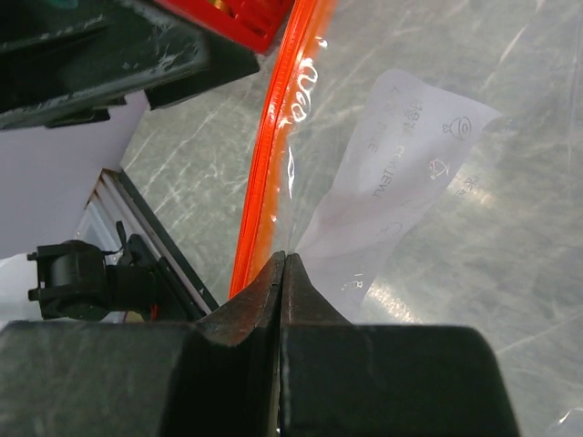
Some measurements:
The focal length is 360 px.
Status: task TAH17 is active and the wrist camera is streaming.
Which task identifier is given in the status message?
The task identifier is TAH17.
Relative to the camera, is the zip-top bag located at (410, 155) nearer than the zipper located at (273, 137)? Answer yes or no.
No
Can you tell how far the point at (407, 250) is from the camera? Answer in mm. Use a full sentence.
The distance from the camera to the point at (407, 250) is 306 millimetres.
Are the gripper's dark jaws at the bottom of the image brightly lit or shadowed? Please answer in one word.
Shadowed
From the camera, how far is the point at (159, 94)? Answer in mm. Use a full sentence.
The point at (159, 94) sits 226 millimetres from the camera.
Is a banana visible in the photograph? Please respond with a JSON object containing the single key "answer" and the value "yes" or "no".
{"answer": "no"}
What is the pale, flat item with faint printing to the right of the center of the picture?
A piece of white paper
What's the depth of the point at (201, 251) in this frame? Answer in mm. Use a full sentence.
The photo places the point at (201, 251) at a depth of 472 millimetres.
